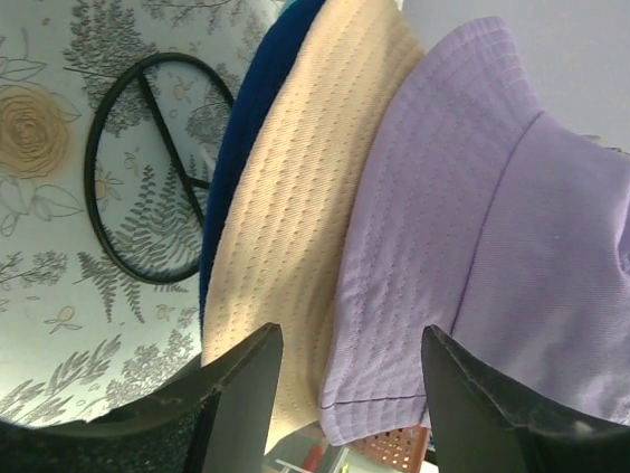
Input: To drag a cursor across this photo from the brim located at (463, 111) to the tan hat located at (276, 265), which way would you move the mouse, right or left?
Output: left
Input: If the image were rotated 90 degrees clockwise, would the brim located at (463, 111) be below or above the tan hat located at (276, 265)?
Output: below
